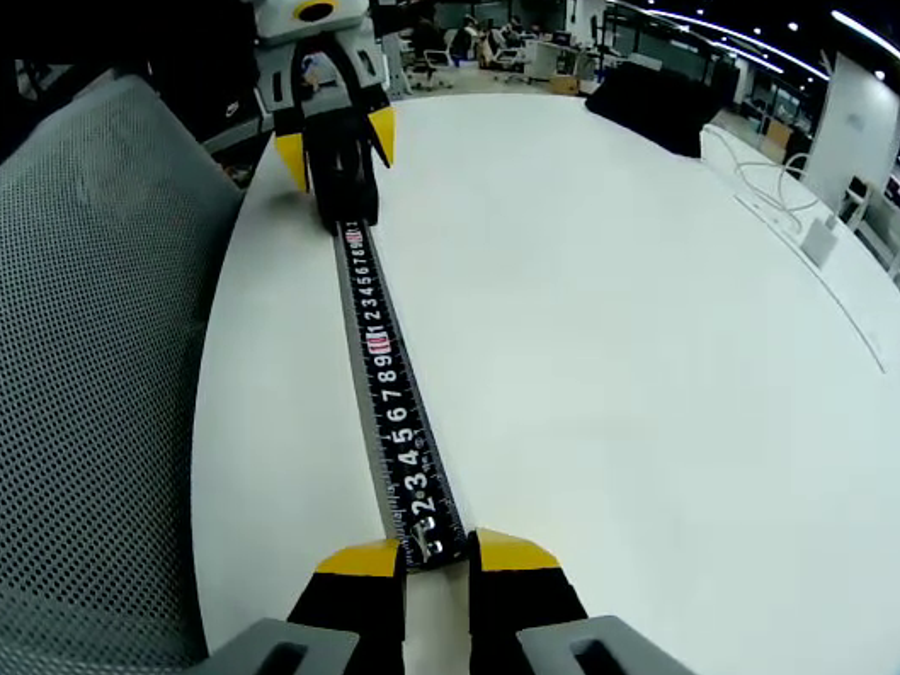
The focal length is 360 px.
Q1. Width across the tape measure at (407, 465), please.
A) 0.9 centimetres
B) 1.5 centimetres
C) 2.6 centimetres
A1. C

